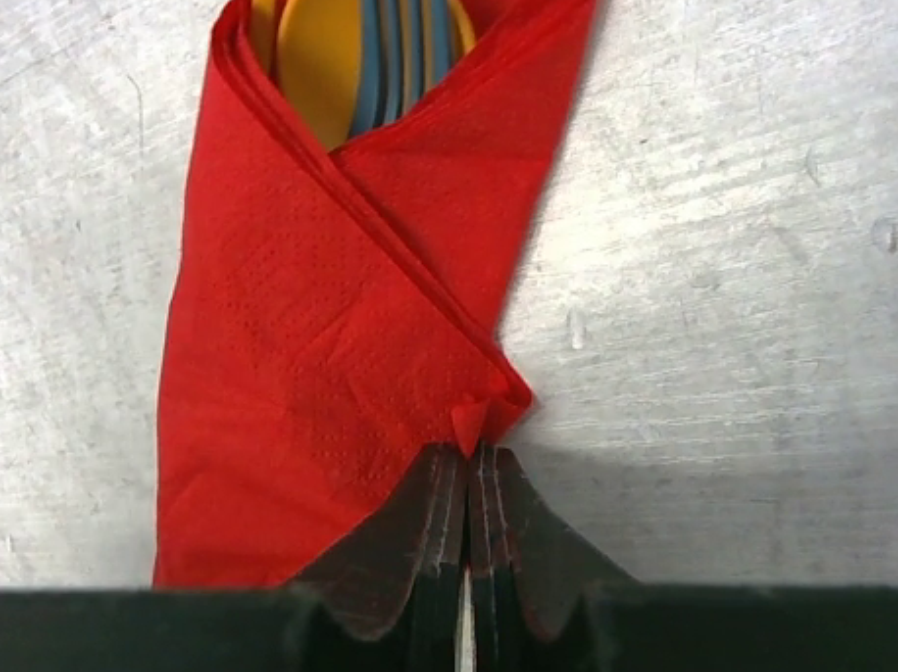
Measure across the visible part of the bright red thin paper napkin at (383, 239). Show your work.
Physical size ≈ 6.7 cm
Edge pixels: (185, 208), (516, 261)
Size in the image = √((516 - 185)² + (261 - 208)²) = 335 px
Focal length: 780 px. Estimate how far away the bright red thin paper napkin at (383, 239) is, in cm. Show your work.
Depth = focal length × physical size / size in the image = 780 × 6.7 / 335 = 15.6 cm
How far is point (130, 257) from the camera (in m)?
0.200
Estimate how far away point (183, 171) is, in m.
0.188
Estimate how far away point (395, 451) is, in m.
0.154
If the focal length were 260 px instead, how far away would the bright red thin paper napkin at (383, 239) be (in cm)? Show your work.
Depth = focal length × physical size / size in the image = 260 × 6.7 / 335 = 5.2 cm
